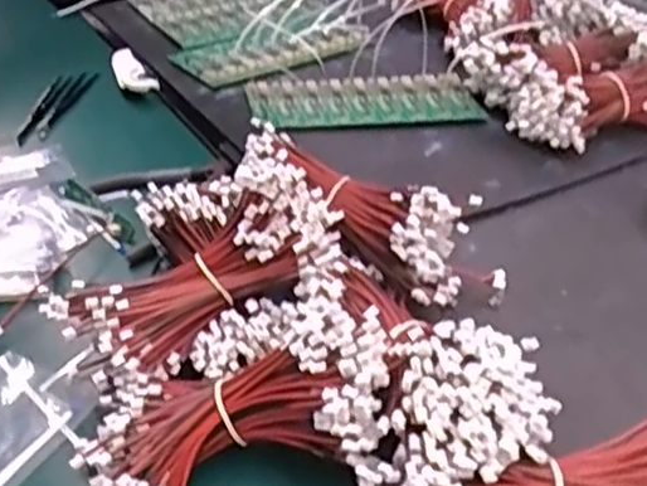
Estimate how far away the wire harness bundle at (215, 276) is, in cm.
48.1
